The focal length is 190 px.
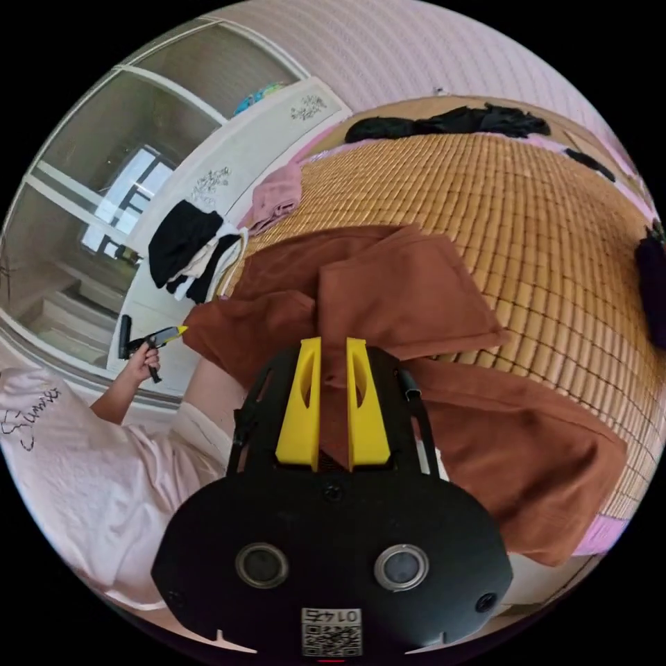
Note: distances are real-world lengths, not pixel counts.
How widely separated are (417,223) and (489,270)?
176 mm

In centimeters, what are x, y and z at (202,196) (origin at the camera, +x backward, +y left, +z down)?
(-75.6, 73.7, -79.7)

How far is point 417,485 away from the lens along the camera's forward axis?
0.144ft

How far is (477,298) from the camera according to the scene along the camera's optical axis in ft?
0.750

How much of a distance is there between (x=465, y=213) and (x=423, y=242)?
131 millimetres

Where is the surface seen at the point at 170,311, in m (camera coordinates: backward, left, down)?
(-1.080, 1.162, -0.204)

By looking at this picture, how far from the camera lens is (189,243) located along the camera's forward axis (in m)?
0.481

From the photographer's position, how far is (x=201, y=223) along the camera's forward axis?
49.0cm

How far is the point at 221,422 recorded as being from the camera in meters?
0.385

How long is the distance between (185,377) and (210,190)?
152.7cm

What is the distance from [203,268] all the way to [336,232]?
50.2 centimetres

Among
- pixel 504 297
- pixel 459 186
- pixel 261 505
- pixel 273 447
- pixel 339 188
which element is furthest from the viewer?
pixel 339 188

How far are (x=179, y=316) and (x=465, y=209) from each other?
1614mm

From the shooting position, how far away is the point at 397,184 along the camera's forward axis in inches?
15.36

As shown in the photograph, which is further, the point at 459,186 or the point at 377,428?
the point at 459,186

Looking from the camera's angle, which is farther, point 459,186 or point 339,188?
point 339,188

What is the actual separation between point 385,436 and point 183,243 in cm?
72.8

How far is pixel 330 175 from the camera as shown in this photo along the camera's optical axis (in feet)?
1.936

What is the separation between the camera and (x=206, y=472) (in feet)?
0.889

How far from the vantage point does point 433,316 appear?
0.242 m

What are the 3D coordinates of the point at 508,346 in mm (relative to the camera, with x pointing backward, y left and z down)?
(-194, -230, 9)

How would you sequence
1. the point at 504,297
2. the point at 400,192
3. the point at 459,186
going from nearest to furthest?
the point at 504,297 → the point at 459,186 → the point at 400,192
